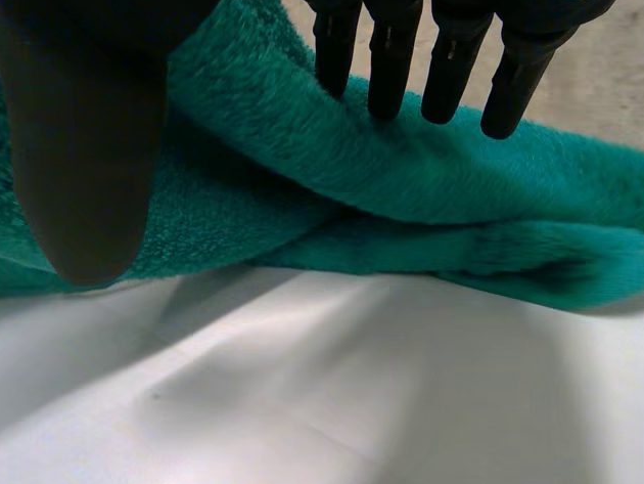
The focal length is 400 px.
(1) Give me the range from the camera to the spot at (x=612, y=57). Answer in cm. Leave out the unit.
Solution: 46.8
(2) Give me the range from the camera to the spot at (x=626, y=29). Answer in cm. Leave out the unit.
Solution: 45.3
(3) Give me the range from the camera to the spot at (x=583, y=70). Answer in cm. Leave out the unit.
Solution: 48.7
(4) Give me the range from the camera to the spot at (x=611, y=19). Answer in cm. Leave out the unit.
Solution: 45.7
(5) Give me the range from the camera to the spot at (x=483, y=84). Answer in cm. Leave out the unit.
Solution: 55.6
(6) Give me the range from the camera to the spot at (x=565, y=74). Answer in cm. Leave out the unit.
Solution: 49.9
